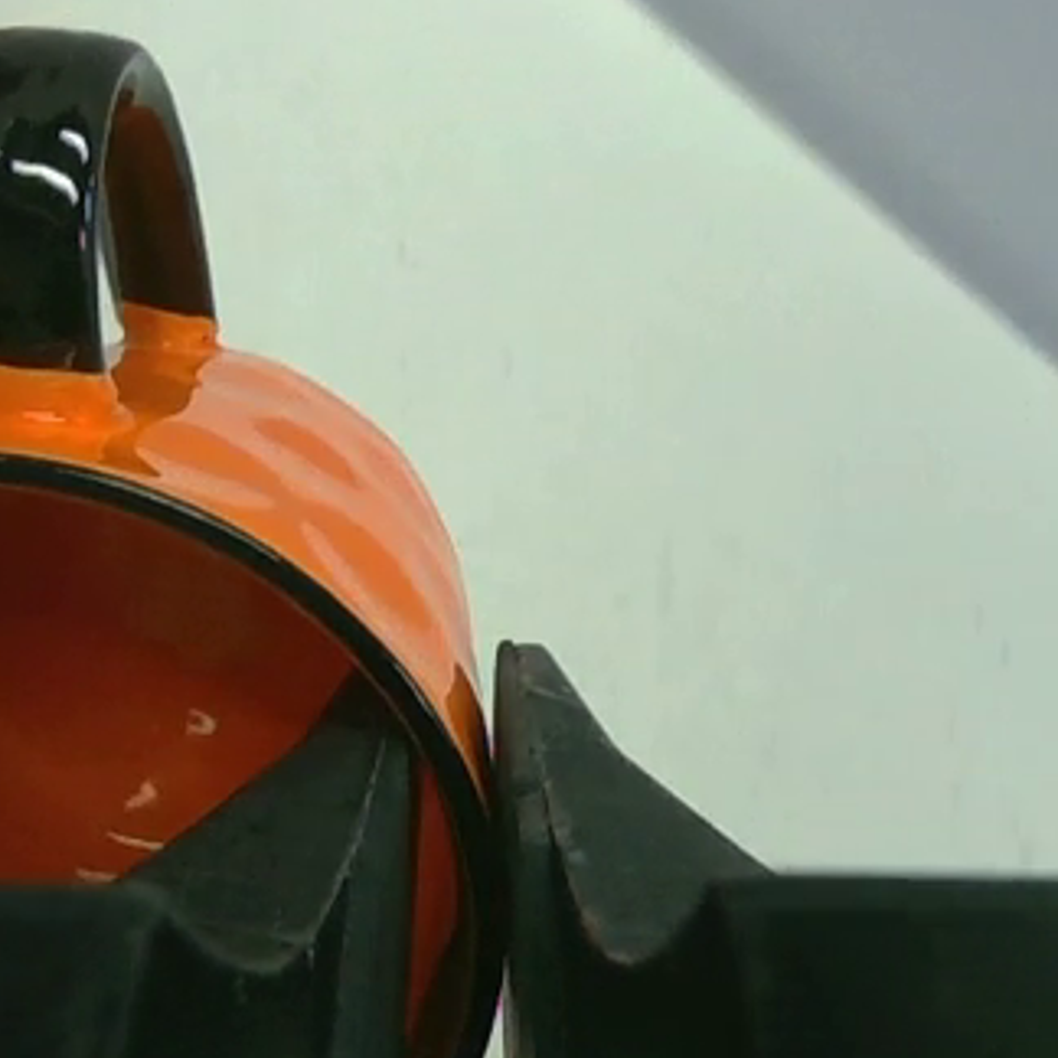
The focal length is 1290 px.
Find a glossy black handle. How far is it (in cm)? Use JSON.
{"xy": [57, 204], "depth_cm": 10.4}
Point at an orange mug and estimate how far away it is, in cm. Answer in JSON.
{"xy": [8, 635], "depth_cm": 17.9}
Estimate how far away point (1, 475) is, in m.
0.10
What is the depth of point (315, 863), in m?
0.08
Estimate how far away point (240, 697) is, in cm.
18.6
